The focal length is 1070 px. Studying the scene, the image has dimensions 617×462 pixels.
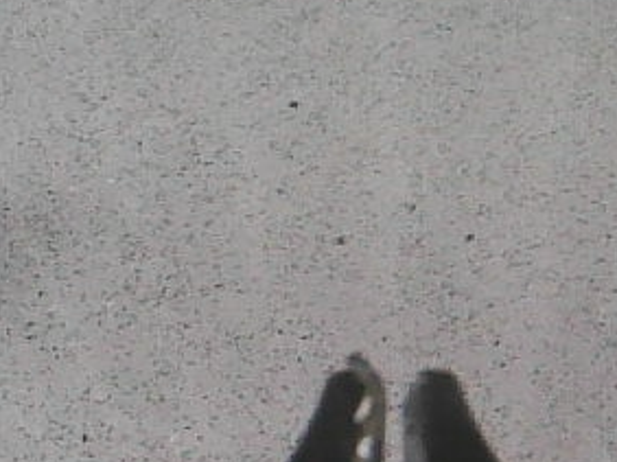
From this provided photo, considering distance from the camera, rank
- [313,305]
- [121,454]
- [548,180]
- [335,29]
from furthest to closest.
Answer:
[335,29] → [548,180] → [313,305] → [121,454]

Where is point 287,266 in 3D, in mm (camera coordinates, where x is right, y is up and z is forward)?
(-9, -16, 491)

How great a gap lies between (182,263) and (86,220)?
2.17 inches

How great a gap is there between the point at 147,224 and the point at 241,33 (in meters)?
0.135

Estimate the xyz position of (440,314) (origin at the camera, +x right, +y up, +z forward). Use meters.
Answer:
(0.058, -0.036, 0.469)

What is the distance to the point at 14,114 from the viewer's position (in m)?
0.564

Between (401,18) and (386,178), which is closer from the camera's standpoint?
(386,178)

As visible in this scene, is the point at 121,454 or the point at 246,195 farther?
the point at 246,195

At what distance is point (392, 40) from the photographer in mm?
576

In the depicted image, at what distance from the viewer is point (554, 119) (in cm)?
53.1

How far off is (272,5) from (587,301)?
0.252m

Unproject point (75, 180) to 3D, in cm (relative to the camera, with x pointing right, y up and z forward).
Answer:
(-11.3, 2.5, 53.3)

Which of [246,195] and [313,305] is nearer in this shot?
[313,305]

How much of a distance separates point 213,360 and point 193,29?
21.1 centimetres

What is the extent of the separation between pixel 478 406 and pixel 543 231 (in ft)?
0.313

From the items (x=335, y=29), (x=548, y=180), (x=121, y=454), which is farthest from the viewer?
(x=335, y=29)

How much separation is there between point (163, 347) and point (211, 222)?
6.8 cm

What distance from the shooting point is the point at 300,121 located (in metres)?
0.544

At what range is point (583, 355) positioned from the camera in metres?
0.451

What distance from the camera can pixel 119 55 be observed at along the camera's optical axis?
584 millimetres

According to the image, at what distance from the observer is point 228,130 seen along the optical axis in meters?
0.545

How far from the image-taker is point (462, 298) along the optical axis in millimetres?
473

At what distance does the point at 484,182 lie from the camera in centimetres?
51.1
